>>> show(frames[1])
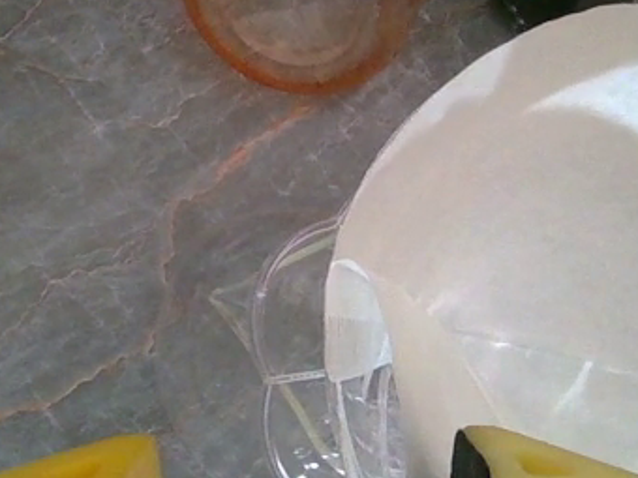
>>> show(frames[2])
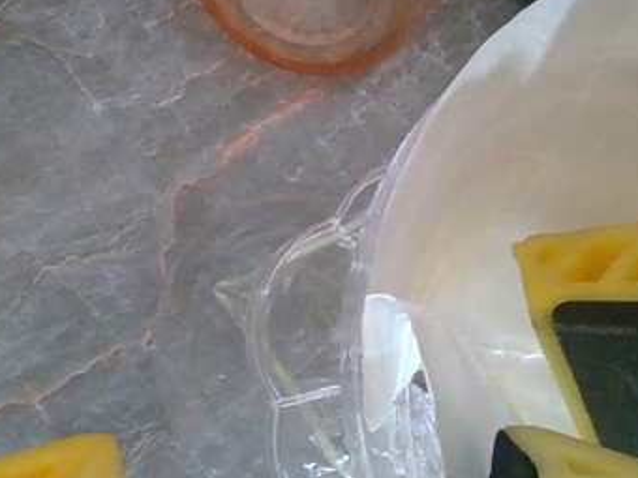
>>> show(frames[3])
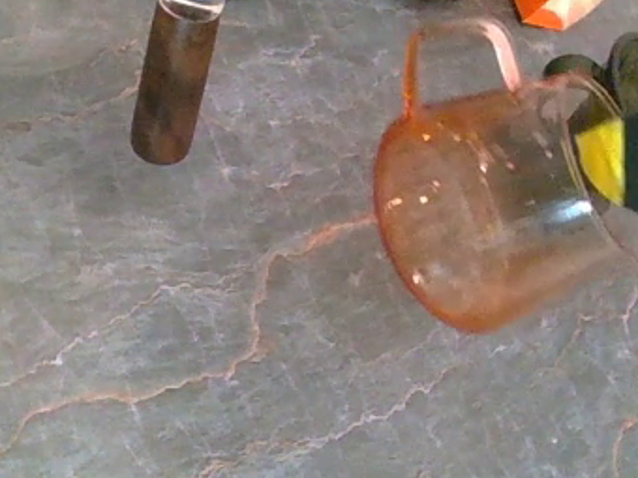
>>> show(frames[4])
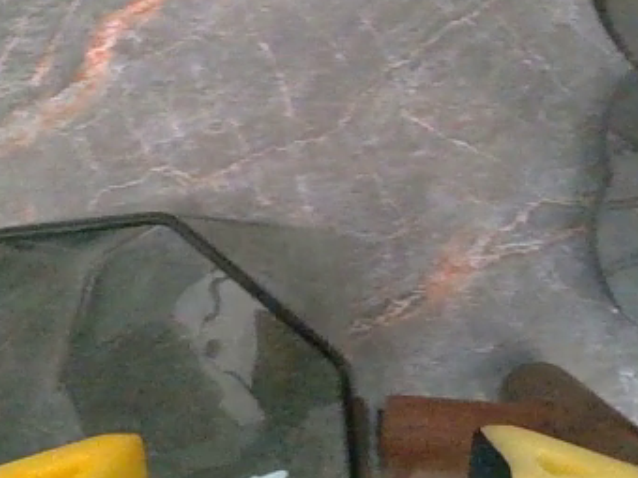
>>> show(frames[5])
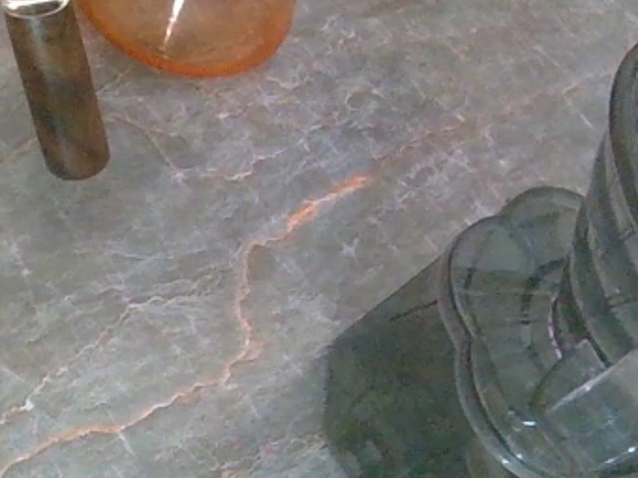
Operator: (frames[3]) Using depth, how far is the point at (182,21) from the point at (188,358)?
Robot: 5.1 inches.
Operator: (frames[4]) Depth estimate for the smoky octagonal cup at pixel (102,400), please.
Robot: 4.1 inches.
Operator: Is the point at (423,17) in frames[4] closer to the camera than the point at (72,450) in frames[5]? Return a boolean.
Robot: True
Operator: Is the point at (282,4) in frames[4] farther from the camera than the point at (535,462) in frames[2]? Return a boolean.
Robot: True
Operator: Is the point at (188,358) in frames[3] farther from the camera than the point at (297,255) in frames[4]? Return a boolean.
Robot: True
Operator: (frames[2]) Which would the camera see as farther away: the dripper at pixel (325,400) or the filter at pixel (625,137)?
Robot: The dripper.
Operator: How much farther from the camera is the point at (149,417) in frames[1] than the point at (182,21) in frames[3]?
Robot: 2.2 inches.
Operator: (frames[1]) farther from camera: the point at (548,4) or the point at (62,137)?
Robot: The point at (548,4).
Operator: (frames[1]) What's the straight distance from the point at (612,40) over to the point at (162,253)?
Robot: 7.9 inches.
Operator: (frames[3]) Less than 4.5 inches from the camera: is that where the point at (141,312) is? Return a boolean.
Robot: False
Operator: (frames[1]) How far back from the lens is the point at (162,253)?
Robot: 11.2 inches.
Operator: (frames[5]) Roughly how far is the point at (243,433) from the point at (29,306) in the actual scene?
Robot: 3.4 inches.
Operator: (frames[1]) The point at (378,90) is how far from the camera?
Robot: 12.9 inches.
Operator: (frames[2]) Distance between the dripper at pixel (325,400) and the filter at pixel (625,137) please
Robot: 7.2 inches.
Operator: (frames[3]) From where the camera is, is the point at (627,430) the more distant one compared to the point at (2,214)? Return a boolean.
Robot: True
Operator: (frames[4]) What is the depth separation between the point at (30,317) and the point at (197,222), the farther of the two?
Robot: 3.7 inches.
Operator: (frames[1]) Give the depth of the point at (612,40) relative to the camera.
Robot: 4.8 inches.
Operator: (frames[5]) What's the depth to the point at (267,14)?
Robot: 13.0 inches.
